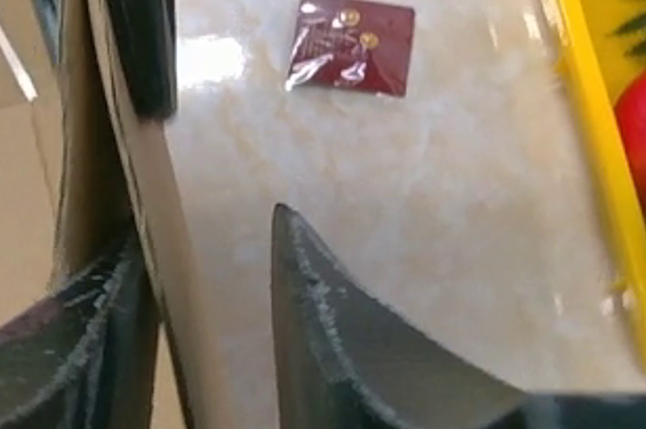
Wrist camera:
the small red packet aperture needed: 2.8 inches
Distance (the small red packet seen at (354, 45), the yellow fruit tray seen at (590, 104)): 5.6 inches
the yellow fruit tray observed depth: 16.2 inches
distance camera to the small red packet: 19.5 inches
